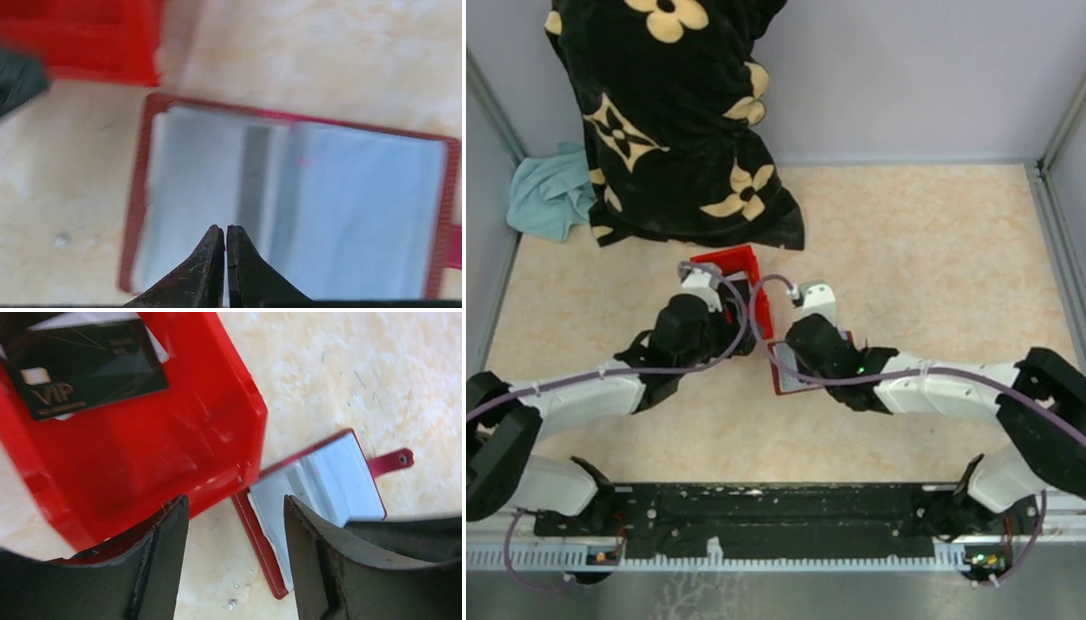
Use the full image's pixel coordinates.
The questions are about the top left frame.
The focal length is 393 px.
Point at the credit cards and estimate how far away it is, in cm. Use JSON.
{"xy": [370, 212], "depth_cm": 18.5}
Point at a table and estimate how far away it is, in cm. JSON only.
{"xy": [361, 49], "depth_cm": 19.6}
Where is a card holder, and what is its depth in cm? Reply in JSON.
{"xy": [306, 194], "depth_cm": 18.7}
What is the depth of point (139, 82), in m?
0.175
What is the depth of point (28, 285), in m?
0.210
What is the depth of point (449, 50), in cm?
19.3
